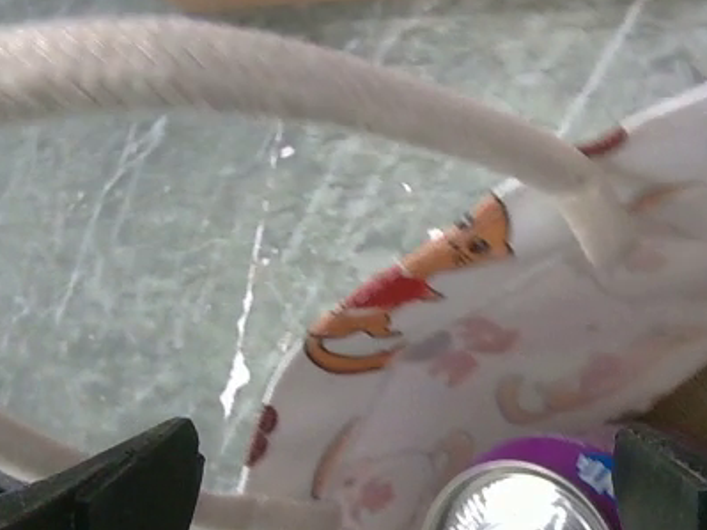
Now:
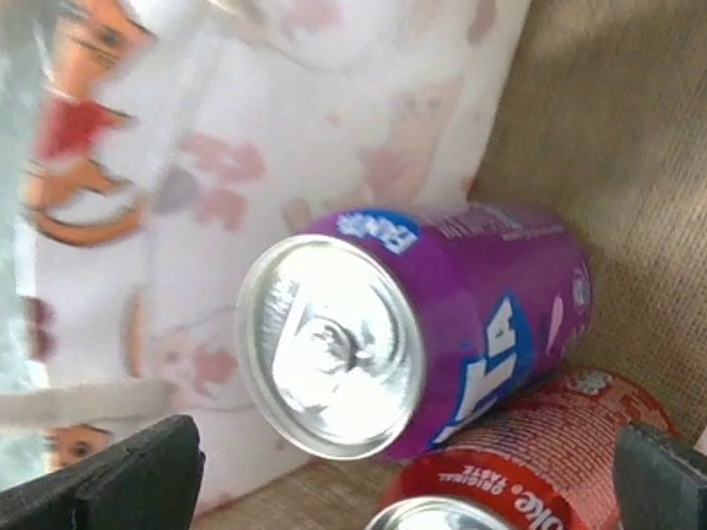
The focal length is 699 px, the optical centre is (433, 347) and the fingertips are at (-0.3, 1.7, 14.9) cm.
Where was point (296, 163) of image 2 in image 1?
[537, 350]
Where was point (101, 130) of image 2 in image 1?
[414, 300]
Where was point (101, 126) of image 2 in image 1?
[416, 298]
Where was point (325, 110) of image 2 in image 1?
[590, 321]
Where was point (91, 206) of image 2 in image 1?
[357, 343]
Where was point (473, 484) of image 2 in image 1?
out of view
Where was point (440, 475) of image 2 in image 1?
out of view
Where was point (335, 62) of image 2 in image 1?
[627, 294]
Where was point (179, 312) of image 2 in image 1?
[374, 445]
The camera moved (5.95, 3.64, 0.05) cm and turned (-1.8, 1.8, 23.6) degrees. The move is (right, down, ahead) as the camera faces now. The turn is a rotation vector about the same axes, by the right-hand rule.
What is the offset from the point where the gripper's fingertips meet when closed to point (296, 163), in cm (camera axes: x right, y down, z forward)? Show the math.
Same point in image 1: (537, 350)
Lens distortion: small
Without the rotation = (537, 350) rotated by (1.8, -1.8, -23.6) degrees = (503, 291)
Disparity in x = 503 - 296 = 207 px
Pixels from centre = 503 - 433 = 70 px
Depth = (focal length · move right - pixels from centre · move ahead) / disparity = (699 · 5.95 - 70 · 0.05) / 207 = (4159.05 - 3.5) / 207 = 4155.55 / 207 = 20.1 cm
Right of the camera = (x - centre x) · depth / focal length = (296 - 433) · 20.1 / 699 = -3.9 cm
Down from the camera = (y - centre y) · depth / focal length = (163 - 347) · 20.1 / 699 = -5.3 cm
Offset = (right, down, depth) - fingertips = (-3.9, -5.3, 20.1) - (-0.3, 1.7, 14.9) = (-3.6, -7.0, 5.2) cm
Between the fingers? no
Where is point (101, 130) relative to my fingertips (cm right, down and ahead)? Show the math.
Same point in image 1: (414, 300)
Lens distortion: small
Without the rotation = (414, 300) rotated by (1.8, -1.8, -23.6) degrees = (371, 294)
Disparity in x = 371 - 101 = 270 px
Pixels from centre = 371 - 433 = -62 px
Depth = (focal length · move right - pixels from centre · move ahead) / disparity = (699 · 5.95 - (-62) · 0.05) / 270 = (4159.05 - (-3.1)) / 270 = 4162.15 / 270 = 15.4 cm
Right of the camera = (x - centre x) · depth / focal length = (101 - 433) · 15.4 / 699 = -7.3 cm
Down from the camera = (y - centre y) · depth / focal length = (130 - 347) · 15.4 / 699 = -4.8 cm
Offset = (right, down, depth) - fingertips = (-7.3, -4.8, 15.4) - (-0.3, 1.7, 14.9) = (-7.0, -6.5, 0.5) cm
Between the fingers? no
